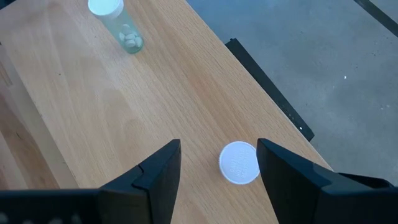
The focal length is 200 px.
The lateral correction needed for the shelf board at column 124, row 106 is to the left.
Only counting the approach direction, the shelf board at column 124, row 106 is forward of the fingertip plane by 9.7 centimetres.
